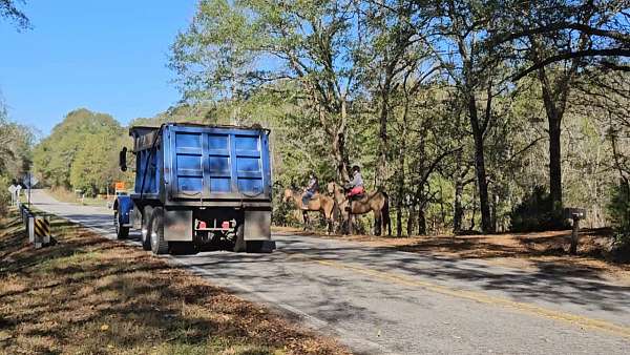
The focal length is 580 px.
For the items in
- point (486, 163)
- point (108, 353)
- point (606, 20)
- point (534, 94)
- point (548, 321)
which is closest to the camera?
point (108, 353)

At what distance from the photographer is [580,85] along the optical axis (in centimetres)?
2016

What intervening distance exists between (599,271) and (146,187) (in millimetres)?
11040

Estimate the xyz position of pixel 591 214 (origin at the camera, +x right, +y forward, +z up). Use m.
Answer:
(17.70, 37.41, -2.38)

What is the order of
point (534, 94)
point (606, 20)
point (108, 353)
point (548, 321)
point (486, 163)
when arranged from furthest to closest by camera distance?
point (486, 163), point (534, 94), point (606, 20), point (548, 321), point (108, 353)

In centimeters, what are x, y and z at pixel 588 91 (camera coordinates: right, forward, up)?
(946, 2022, 296)

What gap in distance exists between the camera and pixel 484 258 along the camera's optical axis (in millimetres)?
14383

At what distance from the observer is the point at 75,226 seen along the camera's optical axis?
2564 centimetres

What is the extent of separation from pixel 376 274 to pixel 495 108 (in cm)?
2144

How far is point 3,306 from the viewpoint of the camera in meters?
8.88

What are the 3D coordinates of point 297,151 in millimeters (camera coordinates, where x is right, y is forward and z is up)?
(-1008, 34031, 1497)

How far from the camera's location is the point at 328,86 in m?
27.1

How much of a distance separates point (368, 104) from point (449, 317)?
22.3m

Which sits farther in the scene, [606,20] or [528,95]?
[528,95]

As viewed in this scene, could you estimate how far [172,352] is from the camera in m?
5.68

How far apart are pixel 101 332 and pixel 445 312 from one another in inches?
169

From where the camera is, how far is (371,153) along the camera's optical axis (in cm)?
3381

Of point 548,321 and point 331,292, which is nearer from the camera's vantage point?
point 548,321

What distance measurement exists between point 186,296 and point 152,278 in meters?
1.80

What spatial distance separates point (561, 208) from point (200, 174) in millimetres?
13146

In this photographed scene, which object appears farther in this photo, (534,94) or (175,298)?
(534,94)

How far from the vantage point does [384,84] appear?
26766 mm

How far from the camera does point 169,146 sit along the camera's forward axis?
13328mm
